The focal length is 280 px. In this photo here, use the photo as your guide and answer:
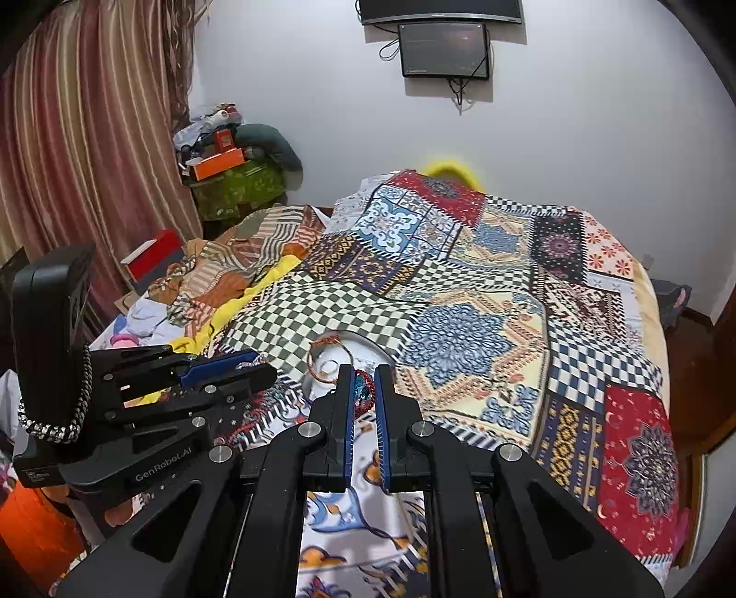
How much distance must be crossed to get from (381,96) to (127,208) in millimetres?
1581

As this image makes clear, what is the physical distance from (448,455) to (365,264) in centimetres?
47.7

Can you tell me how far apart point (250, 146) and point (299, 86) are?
0.459 metres

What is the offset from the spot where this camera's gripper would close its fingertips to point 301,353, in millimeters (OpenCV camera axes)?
(-74, 27, 227)

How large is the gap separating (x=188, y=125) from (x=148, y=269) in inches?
51.10

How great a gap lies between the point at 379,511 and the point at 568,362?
25.1 centimetres

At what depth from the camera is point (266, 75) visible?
4.080ft

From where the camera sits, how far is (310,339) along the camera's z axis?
1.211 ft

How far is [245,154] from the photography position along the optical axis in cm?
132.3

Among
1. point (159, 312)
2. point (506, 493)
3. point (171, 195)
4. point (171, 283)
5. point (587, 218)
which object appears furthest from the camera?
point (171, 195)

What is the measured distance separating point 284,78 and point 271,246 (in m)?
1.145

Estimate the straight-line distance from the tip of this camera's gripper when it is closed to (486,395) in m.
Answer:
0.170

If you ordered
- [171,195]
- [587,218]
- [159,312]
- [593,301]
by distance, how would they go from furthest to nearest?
1. [171,195]
2. [159,312]
3. [587,218]
4. [593,301]

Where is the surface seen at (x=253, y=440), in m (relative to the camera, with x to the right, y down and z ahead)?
(-0.109, 0.142, 0.258)

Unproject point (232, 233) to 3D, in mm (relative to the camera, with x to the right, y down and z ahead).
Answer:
(-538, -303, 1110)

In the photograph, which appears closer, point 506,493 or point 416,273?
point 506,493

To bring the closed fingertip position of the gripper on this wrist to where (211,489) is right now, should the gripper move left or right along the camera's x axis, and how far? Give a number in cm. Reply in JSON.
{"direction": "left", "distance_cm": 3.5}

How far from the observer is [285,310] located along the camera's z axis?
405mm

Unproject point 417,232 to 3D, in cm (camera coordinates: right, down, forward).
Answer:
(12.3, -14.9, 57.2)

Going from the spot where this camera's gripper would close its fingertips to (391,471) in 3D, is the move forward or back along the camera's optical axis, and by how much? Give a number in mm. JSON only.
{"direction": "back", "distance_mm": 63}

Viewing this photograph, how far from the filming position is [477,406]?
0.233 m

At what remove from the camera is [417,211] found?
60.1 centimetres

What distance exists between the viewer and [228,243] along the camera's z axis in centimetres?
106.0

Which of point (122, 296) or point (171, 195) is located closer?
point (122, 296)

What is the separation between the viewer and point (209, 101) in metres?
1.479

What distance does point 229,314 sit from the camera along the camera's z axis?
0.488 meters

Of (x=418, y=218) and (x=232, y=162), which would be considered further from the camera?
(x=232, y=162)
